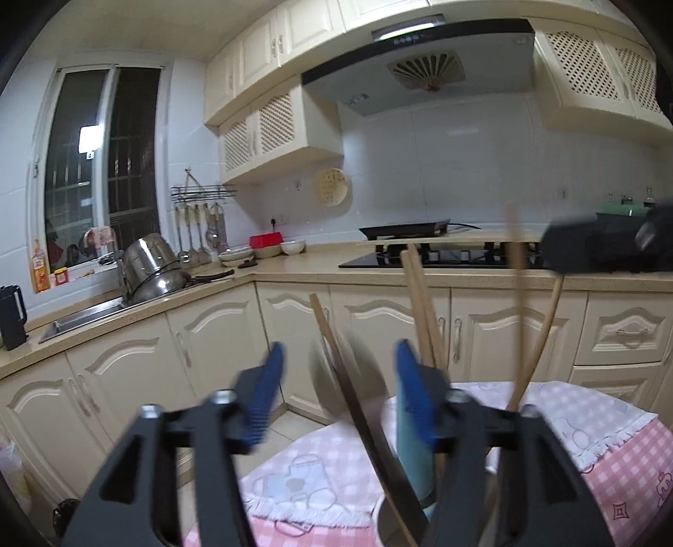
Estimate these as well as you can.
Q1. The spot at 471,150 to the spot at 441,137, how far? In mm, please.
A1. 162 millimetres.

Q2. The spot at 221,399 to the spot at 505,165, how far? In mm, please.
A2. 1303 millimetres.

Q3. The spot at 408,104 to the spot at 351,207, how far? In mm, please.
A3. 673 millimetres.

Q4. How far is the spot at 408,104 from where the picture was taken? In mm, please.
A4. 1076 millimetres.

